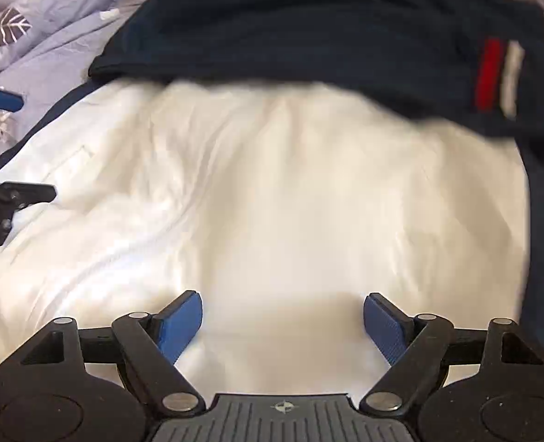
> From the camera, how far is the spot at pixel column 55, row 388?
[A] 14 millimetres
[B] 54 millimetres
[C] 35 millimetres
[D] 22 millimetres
B
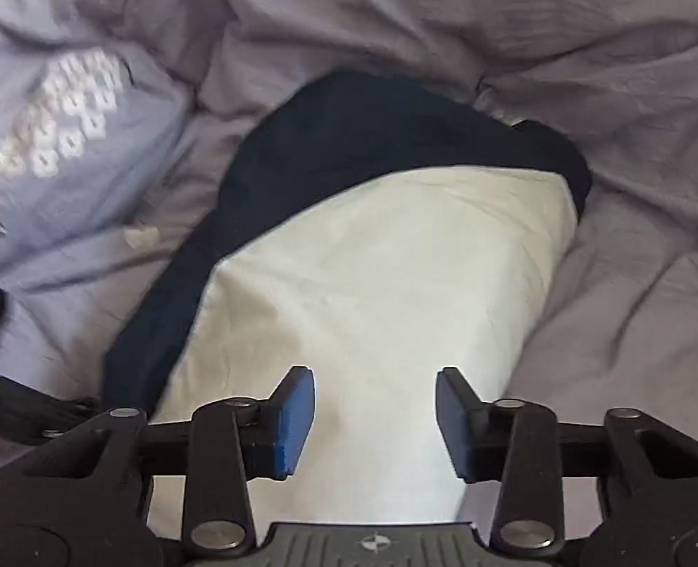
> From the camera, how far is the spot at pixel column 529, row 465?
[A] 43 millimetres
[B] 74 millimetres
B
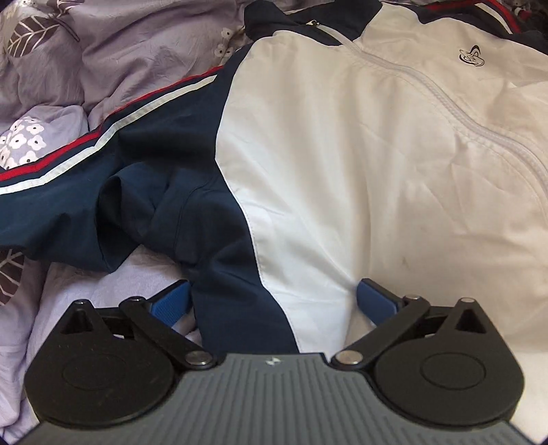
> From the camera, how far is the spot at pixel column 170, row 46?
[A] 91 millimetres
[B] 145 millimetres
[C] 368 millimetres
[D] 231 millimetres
D
